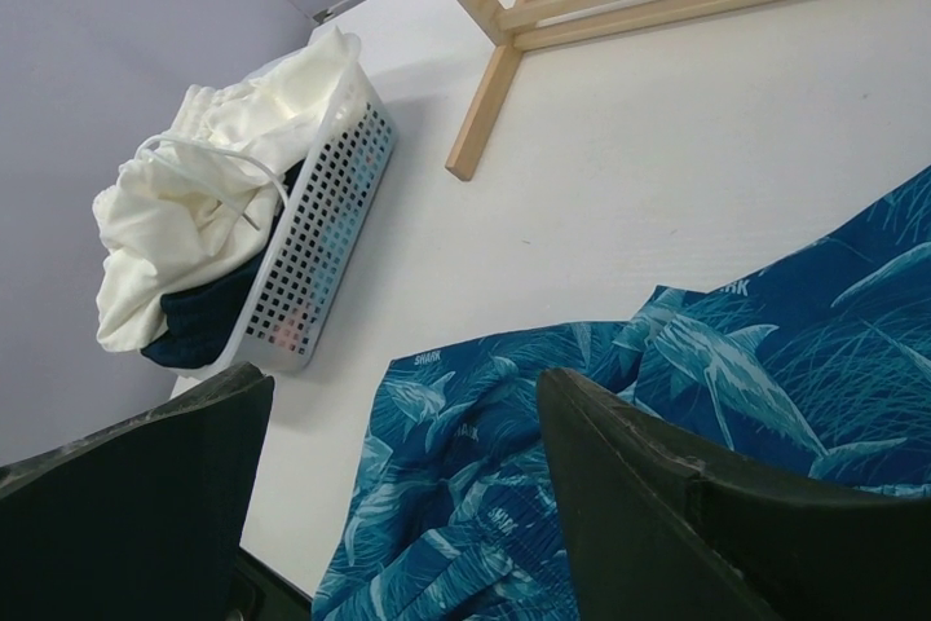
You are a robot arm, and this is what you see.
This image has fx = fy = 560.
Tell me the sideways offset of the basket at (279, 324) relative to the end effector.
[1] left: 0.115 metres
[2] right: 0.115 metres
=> 1
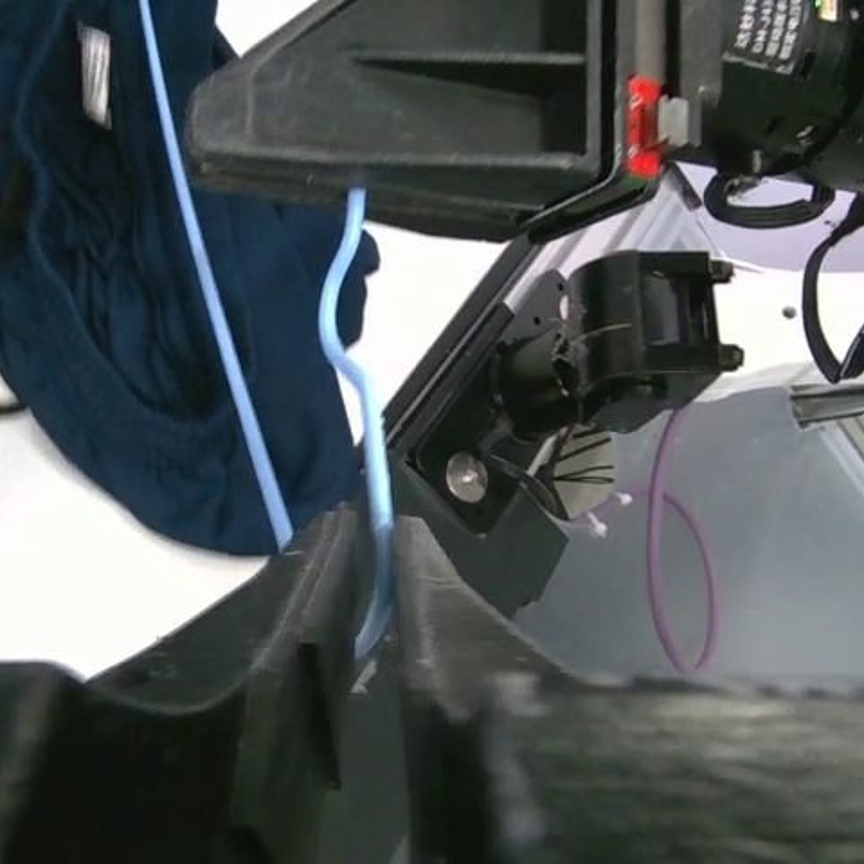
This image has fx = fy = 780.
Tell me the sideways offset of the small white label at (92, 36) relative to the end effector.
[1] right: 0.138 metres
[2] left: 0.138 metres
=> 2
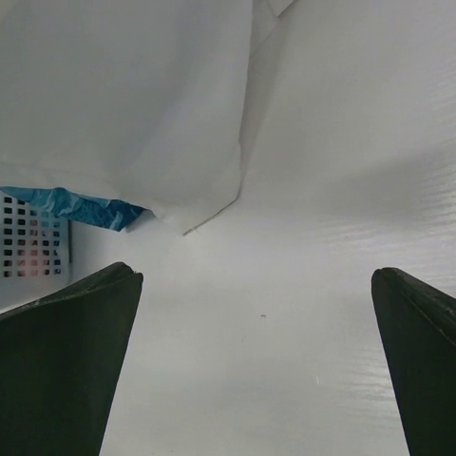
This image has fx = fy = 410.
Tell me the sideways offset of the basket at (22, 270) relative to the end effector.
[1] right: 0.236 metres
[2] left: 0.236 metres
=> 2
